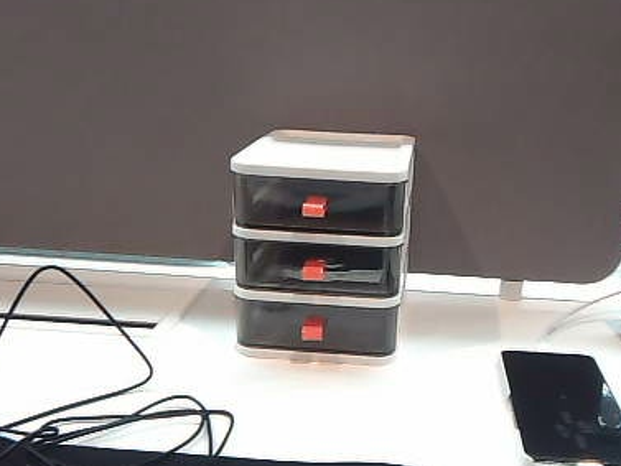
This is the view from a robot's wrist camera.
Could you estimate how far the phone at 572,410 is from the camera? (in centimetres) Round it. 48 cm
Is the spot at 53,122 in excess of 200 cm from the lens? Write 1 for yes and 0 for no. 0
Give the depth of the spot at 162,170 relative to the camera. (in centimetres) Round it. 74 cm
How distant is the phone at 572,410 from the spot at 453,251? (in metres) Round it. 0.25 m
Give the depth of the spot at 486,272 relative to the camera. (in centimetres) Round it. 71 cm
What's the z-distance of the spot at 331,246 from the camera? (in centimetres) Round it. 56 cm
